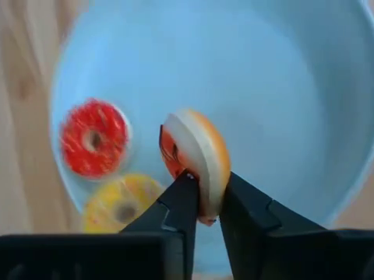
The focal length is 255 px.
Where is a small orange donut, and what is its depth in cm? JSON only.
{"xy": [200, 168], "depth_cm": 9.0}
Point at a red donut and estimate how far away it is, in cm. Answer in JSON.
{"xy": [95, 137], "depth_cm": 15.4}
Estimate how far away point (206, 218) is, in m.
0.093
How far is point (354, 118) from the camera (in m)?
0.113
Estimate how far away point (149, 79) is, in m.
0.161
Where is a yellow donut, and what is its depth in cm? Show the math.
Position in the image: (120, 204)
Edge pixels: (83, 229), (151, 178)
Apparent size = sqrt((151 - 83)**2 + (229 - 178)**2) = 85 px
True size ~ 4.3 cm
Depth = focal length * true size / apparent size = 255 * 4.3 / 85 = 12.9 cm
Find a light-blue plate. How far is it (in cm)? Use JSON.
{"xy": [305, 85], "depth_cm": 12.8}
